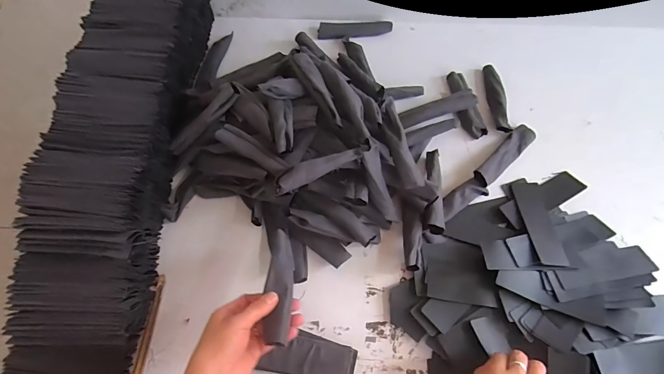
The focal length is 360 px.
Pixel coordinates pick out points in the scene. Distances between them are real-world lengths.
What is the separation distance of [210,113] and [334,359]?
403 mm

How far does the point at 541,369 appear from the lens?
0.429 metres

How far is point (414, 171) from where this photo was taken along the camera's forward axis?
535 millimetres

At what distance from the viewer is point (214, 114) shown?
0.547 m

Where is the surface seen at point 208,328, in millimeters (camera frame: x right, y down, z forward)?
(-141, 162, 407)

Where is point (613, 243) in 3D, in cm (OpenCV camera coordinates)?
(44.6, 8.9, 56.4)

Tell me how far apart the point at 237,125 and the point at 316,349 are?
35.1 centimetres

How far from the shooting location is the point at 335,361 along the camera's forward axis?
489mm

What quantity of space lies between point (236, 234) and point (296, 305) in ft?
0.639

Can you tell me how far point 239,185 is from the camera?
0.574m

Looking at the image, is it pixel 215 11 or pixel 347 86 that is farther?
pixel 215 11

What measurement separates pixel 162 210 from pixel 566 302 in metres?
0.621

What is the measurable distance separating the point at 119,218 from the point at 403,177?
399 mm

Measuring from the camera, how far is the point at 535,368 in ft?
1.407

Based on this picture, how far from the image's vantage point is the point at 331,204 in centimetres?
58.8

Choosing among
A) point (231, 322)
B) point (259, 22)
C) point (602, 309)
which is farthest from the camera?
point (259, 22)

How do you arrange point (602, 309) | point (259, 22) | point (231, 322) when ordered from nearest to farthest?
1. point (231, 322)
2. point (602, 309)
3. point (259, 22)

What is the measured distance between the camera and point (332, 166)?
0.491 m

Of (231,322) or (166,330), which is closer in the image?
(231,322)

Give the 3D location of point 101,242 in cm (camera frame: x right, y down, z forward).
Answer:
(-30.8, 7.5, 47.6)

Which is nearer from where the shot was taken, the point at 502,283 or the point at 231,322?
the point at 231,322

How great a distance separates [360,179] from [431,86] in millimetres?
279

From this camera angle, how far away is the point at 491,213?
1.918 feet
